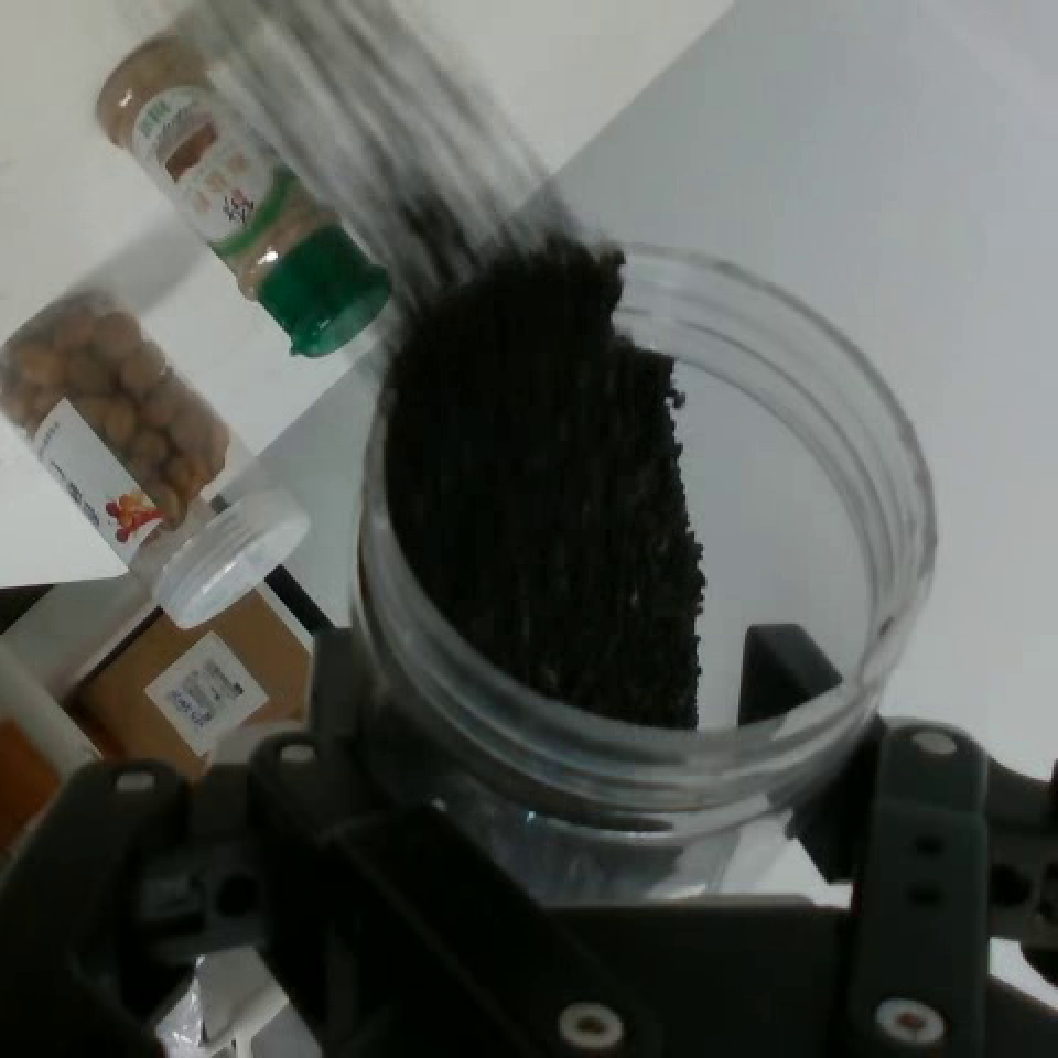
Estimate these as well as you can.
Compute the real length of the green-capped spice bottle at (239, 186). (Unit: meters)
~0.106m.

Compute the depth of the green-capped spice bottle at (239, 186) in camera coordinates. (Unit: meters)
~0.391m.

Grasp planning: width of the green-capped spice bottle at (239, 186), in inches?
~1.2in.

